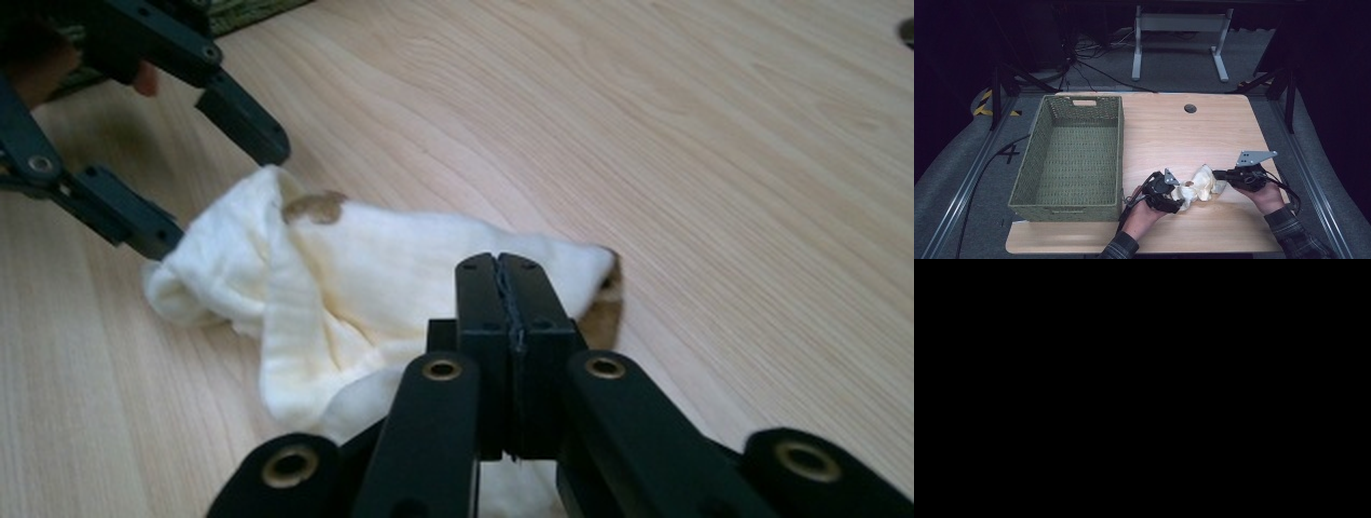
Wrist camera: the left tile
In camera coordinates, the brown stain near [324, 210] has a depth of 151 mm.
From the viewpoint of this photo, the surface at [778, 417] is 155 mm away.
From the lens, the surface at [248, 182] is about 158 mm away.
From the viewpoint of this photo, the surface at [557, 192] is 209 mm away.
The surface at [185, 342] sits 175 mm from the camera.
The estimated depth of the surface at [565, 283] from the camera is 138 mm.
